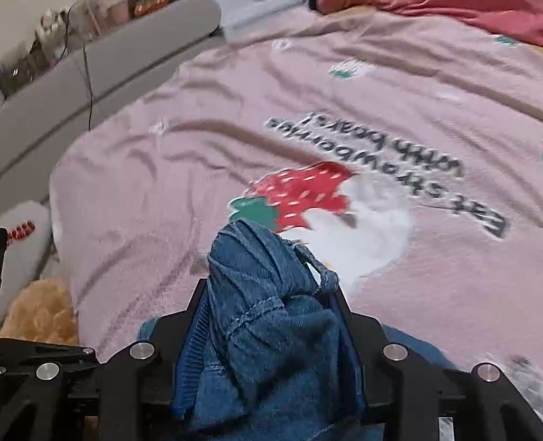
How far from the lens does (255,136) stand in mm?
351

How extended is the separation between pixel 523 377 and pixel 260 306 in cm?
17.8

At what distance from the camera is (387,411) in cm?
6.4

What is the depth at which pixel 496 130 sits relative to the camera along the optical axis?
0.877ft

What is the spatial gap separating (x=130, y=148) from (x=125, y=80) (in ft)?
2.659

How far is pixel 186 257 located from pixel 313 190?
12.6 cm

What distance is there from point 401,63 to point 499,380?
0.435 metres

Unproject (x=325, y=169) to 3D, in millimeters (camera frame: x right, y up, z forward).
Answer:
(52, 48, 301)

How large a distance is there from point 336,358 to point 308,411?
2.1 cm

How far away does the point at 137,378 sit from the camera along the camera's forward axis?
0.227 feet

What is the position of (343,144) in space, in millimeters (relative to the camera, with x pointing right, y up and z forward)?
(73, 77, 315)

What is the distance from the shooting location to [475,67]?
1.092ft

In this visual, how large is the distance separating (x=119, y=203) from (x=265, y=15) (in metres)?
1.290

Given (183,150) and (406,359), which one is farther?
(183,150)

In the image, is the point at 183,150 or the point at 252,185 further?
the point at 183,150

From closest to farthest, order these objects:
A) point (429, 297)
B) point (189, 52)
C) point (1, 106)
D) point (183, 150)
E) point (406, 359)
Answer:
point (406, 359) → point (429, 297) → point (183, 150) → point (1, 106) → point (189, 52)

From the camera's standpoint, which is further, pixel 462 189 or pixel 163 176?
pixel 163 176

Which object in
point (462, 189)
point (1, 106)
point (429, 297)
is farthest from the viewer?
point (1, 106)

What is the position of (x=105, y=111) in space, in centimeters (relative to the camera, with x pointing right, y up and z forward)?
(-60.8, 39.5, 102.6)

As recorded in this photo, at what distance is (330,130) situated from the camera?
33.4 centimetres

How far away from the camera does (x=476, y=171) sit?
0.803ft

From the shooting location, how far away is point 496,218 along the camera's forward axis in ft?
0.707

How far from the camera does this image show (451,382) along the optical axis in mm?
67
